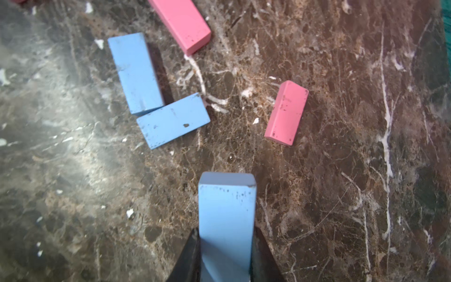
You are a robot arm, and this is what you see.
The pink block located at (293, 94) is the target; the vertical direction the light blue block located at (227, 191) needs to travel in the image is up.
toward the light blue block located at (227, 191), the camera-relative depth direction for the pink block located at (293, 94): closer
